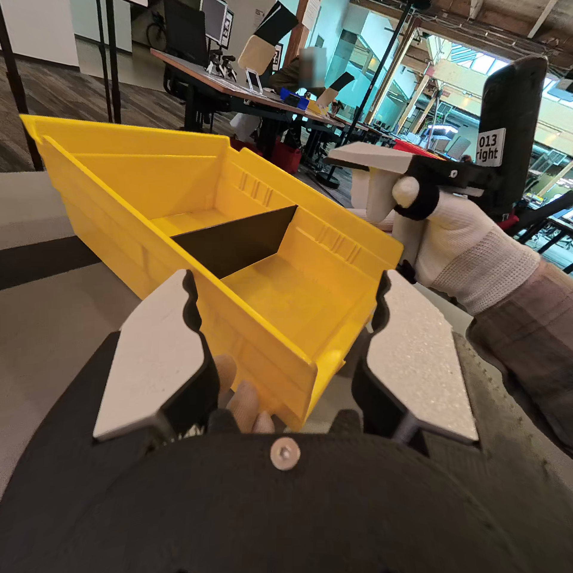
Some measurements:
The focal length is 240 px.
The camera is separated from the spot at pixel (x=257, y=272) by 30 centimeters.
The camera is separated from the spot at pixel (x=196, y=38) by 225 centimeters.
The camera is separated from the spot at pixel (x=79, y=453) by 5 centimeters.
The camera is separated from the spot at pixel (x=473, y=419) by 6 centimeters.
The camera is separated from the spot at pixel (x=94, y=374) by 7 centimeters.
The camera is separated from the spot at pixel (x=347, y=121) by 361 centimeters.
